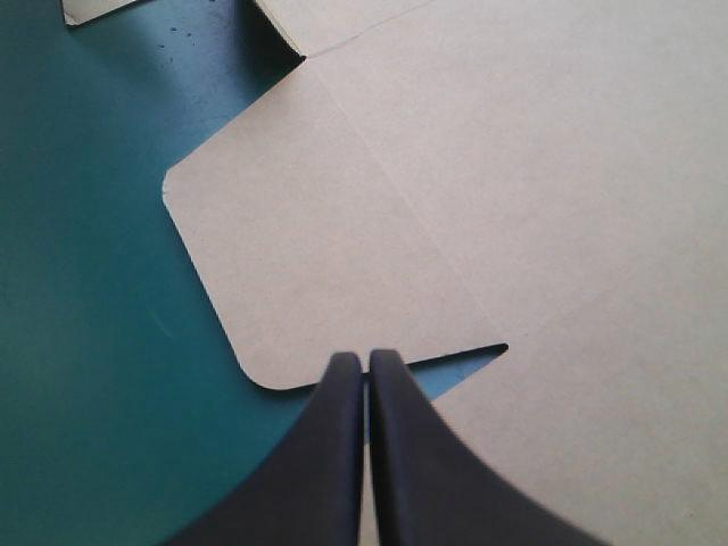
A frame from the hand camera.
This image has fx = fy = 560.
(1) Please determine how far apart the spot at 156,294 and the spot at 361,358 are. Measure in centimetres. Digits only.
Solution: 9.8
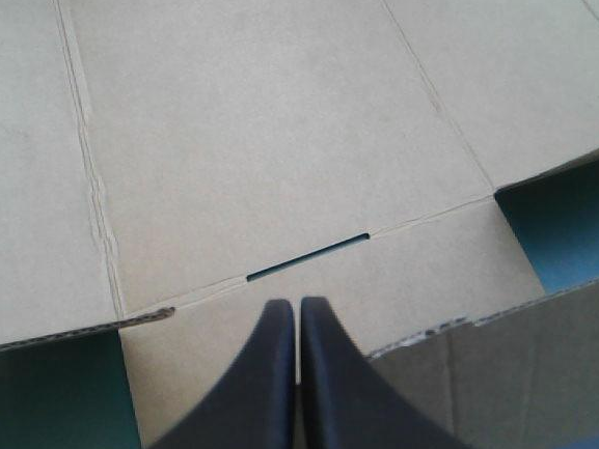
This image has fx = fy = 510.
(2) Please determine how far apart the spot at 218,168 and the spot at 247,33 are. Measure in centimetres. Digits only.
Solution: 8.4
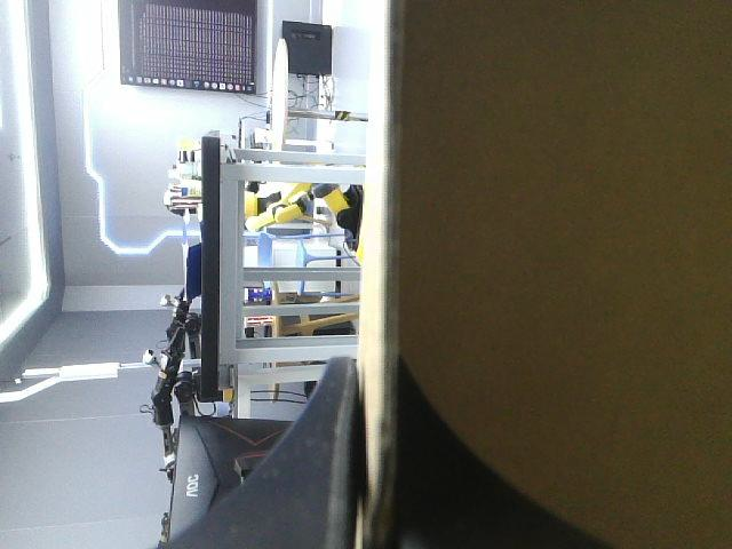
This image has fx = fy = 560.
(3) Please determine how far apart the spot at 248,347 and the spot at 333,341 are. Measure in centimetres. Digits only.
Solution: 31.8
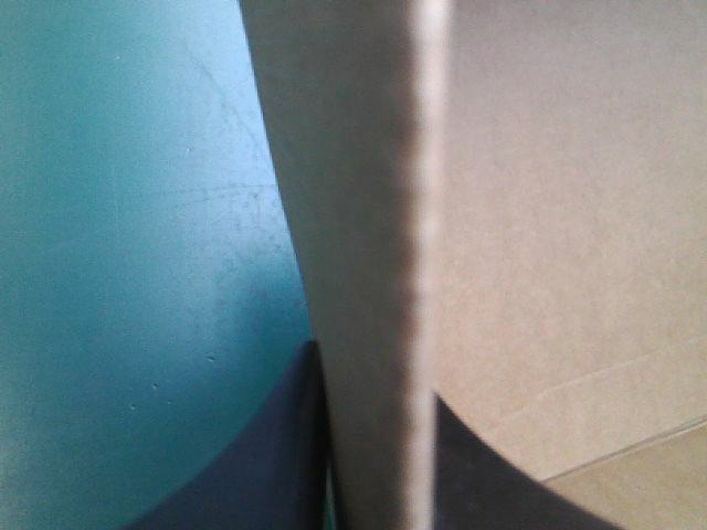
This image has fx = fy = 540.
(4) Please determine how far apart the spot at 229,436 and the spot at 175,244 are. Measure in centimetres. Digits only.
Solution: 10.7
